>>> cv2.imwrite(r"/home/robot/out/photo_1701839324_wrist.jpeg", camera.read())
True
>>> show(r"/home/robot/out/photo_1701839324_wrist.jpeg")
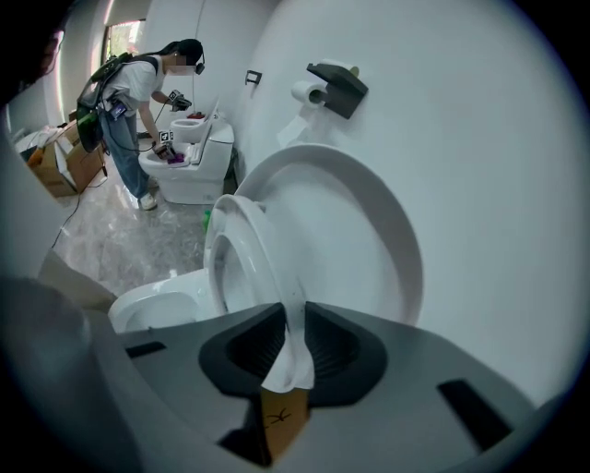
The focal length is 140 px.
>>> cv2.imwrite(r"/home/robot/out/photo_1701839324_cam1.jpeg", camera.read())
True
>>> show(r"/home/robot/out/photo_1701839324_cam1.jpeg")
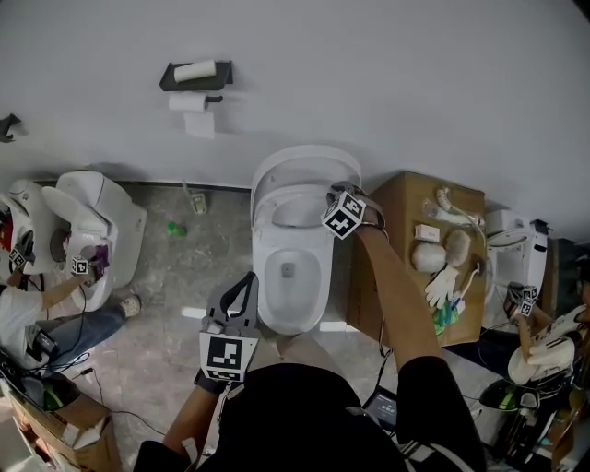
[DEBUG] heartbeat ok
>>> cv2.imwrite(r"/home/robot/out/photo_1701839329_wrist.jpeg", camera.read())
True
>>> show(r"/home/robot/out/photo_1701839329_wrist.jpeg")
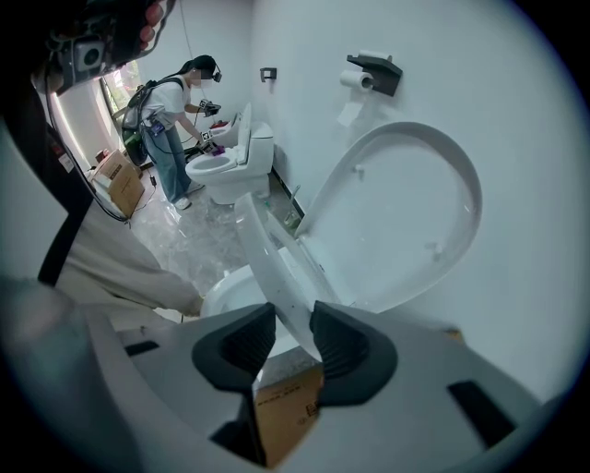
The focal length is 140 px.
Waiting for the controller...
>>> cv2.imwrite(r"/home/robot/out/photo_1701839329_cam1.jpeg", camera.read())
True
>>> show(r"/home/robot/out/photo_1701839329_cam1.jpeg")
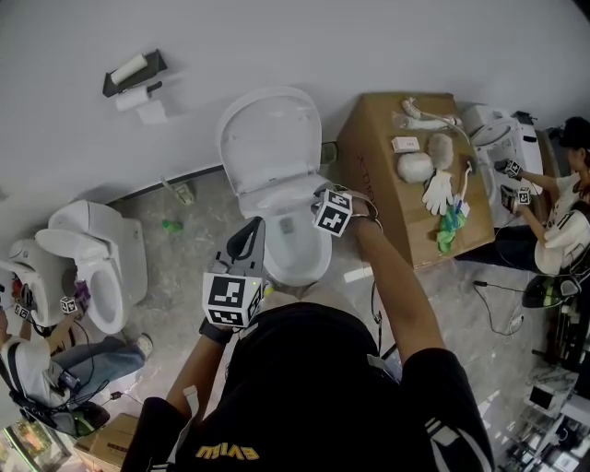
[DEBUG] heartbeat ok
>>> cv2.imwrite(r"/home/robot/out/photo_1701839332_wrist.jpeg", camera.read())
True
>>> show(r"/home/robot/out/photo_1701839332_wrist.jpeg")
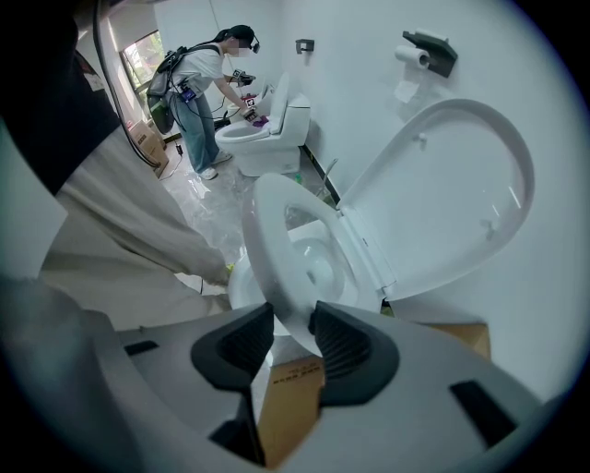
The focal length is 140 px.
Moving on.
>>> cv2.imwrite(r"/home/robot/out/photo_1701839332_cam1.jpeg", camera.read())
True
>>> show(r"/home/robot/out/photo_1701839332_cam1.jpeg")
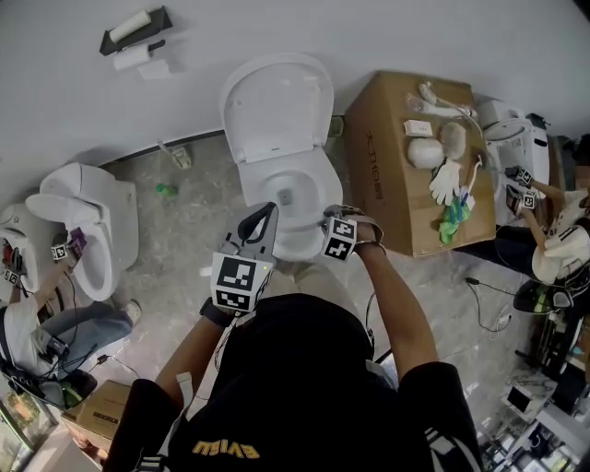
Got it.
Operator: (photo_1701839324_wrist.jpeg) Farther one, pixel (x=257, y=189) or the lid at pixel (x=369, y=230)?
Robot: pixel (x=257, y=189)
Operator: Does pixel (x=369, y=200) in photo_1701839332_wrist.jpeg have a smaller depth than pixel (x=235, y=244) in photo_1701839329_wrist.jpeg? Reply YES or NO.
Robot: YES.
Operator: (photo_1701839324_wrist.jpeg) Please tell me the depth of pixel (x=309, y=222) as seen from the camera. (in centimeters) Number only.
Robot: 18.0
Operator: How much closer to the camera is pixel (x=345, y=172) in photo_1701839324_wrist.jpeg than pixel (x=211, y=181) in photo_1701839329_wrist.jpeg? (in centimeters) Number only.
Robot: 86.5
